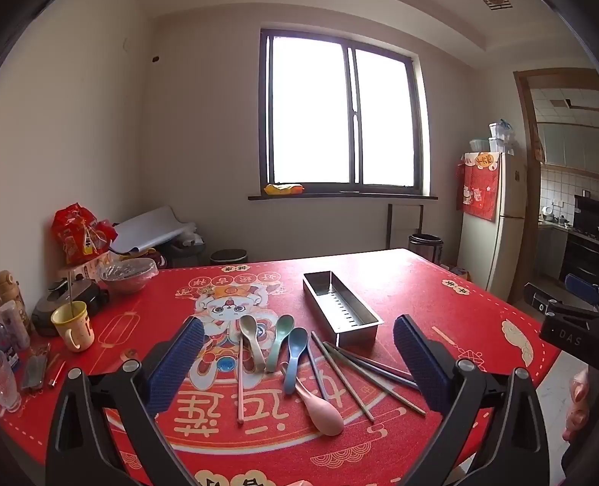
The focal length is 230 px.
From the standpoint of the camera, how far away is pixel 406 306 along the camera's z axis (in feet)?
1.669

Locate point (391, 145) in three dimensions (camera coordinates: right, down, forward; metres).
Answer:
(0.784, -0.833, 1.755)

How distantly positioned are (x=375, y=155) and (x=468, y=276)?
1344 millimetres

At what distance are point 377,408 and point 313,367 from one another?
0.127m

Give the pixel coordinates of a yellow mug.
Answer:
[72,324]

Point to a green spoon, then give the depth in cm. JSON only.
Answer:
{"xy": [279, 339], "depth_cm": 39.5}

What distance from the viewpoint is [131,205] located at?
46.87 inches

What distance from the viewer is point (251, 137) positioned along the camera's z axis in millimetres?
1397

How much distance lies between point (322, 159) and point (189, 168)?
3.079 feet

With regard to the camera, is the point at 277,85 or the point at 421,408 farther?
the point at 277,85

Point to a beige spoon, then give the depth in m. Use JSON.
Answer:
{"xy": [250, 337], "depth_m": 0.405}

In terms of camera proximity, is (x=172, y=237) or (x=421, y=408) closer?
(x=421, y=408)

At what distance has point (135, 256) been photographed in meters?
0.826

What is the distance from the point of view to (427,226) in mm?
1814

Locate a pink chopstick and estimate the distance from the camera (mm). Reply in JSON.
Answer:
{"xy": [240, 381], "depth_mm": 303}

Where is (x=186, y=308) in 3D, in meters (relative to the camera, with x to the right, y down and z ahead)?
(-0.281, 0.162, 0.517)

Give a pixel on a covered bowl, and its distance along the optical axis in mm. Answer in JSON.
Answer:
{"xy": [128, 276], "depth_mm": 563}

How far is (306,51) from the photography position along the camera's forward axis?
54.47 inches

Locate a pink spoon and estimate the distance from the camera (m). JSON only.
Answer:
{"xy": [321, 411], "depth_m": 0.237}

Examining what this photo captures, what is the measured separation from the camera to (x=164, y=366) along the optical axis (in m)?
0.068

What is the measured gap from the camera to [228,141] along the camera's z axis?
1.368 m

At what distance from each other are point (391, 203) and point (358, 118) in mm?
718

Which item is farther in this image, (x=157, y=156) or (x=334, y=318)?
(x=157, y=156)
